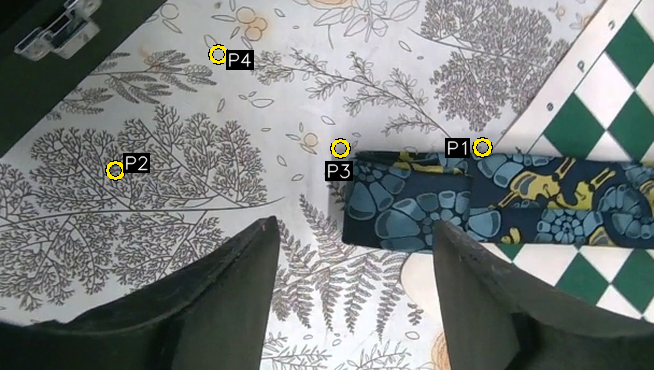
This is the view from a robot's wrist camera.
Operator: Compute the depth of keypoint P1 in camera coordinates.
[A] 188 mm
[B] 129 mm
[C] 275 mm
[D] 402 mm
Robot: [C]
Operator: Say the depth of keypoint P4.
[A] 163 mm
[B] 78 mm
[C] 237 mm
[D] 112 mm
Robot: [C]
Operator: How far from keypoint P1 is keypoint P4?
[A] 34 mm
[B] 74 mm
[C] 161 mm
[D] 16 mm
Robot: [C]
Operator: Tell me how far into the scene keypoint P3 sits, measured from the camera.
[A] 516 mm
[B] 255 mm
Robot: [B]
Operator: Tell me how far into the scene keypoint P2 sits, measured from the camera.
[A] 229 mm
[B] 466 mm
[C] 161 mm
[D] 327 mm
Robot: [A]
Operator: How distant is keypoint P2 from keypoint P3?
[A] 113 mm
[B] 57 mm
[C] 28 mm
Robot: [A]
